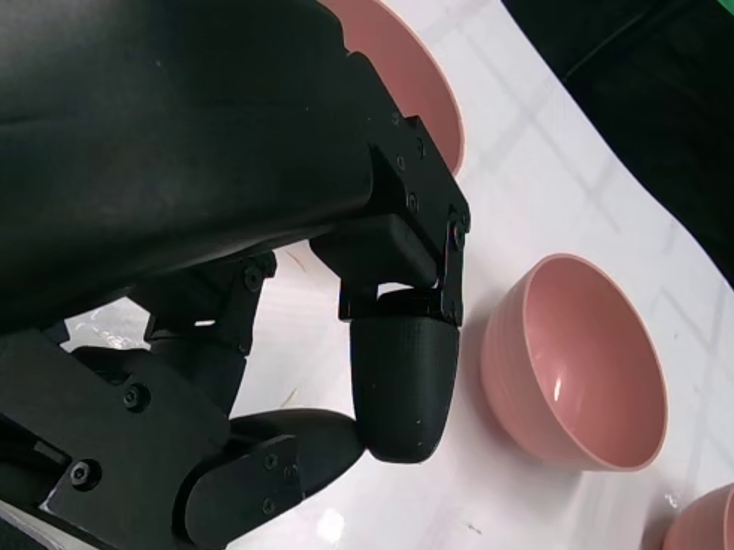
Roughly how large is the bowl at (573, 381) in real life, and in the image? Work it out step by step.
Actual size: about 12.1 cm
Edges: (506, 296), (653, 460)
Size in the image = sqrt((653 - 506)^2 + (460 - 296)^2) = 220 px
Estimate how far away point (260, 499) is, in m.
0.112
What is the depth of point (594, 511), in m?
0.356
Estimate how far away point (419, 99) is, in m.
0.298
